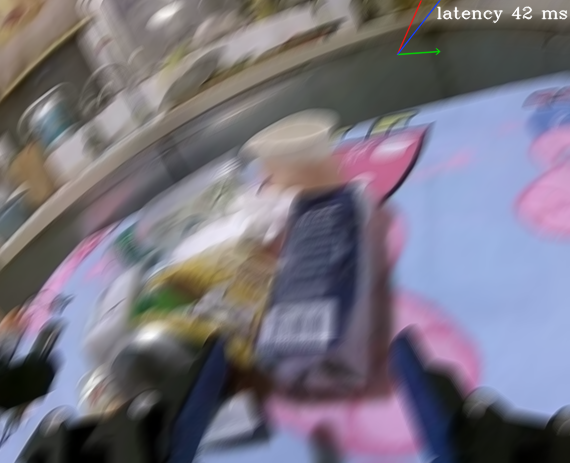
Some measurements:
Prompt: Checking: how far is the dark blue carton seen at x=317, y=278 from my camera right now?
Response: 148 mm.

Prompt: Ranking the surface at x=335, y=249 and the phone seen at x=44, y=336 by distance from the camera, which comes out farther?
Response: The phone seen at x=44, y=336.

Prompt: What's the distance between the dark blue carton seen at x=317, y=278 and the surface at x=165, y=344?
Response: 80 mm.

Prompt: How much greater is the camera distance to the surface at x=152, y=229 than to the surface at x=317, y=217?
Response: 146 mm.

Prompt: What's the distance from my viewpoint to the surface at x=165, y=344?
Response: 143 mm.

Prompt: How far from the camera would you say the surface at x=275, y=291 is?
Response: 154 mm.

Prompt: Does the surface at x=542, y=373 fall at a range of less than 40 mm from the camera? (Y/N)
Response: N.

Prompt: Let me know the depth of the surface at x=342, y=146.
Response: 385 mm.

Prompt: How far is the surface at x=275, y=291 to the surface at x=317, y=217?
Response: 56 mm.

